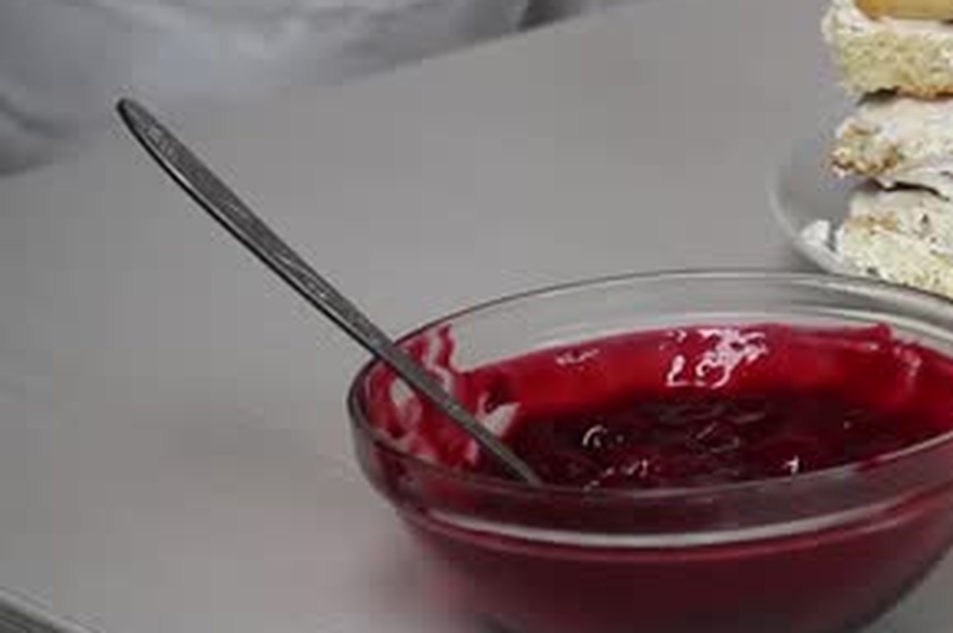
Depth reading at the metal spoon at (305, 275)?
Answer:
Around 0.976 m.
